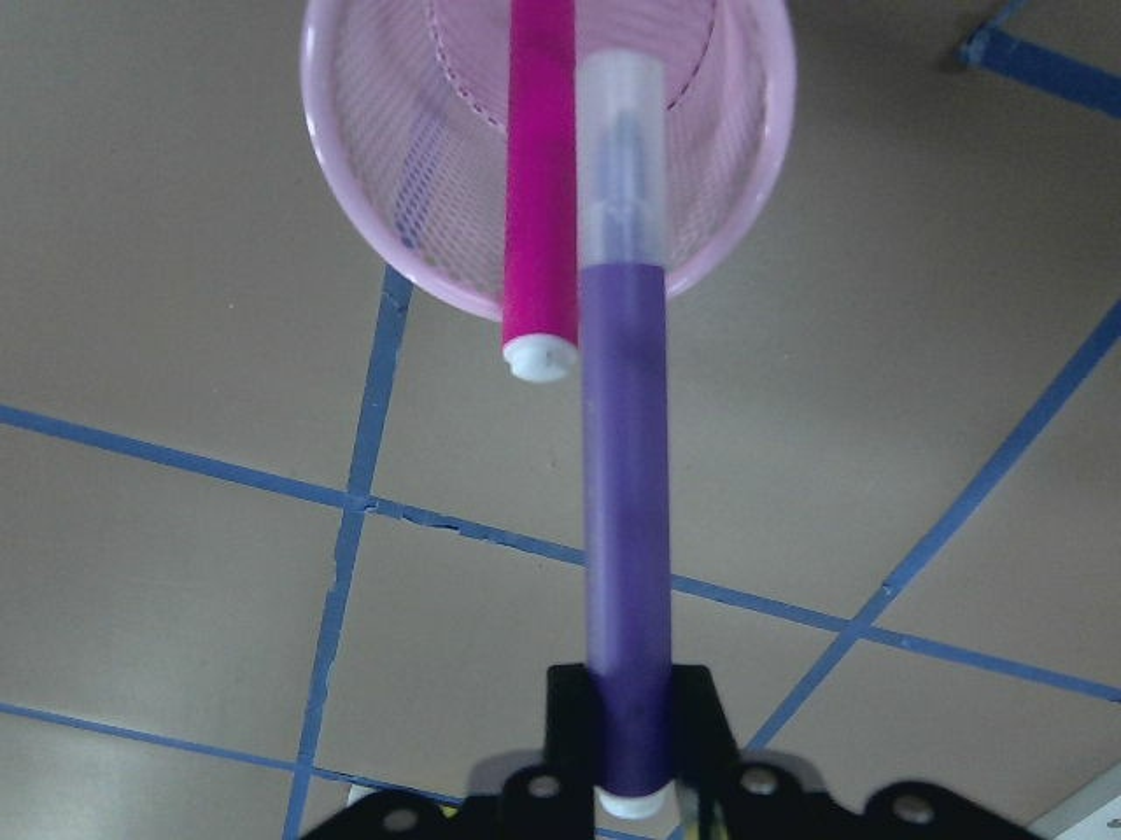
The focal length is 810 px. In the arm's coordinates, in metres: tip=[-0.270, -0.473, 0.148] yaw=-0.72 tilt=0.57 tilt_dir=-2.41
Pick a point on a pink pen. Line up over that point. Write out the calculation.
Pink pen: at (538, 293)
Going straight down, the gripper lands at: (627, 713)
Offset right in the picture ≈ -0.020 m
Offset up in the picture ≈ 0.069 m
Picture right, in the arm's axes = (cos(yaw), sin(yaw)) = (cos(-0.72), sin(-0.72)) = (0.752, -0.659)
Picture up, in the arm's axes = (-sin(yaw), cos(yaw)) = (0.659, 0.752)
Move = offset right × picture right + offset up × picture up = -0.020 × (0.752, -0.659) + 0.069 × (0.659, 0.752) = (0.030, 0.065) m
New position = tip + move = (-0.270, -0.473) + (0.030, 0.065) = (-0.240, -0.408) m
Length of the move = √(0.030² + 0.065²) = 0.072 m
Already lined up (within 0.02 m)? 0.072 ≥ 0.02, so no
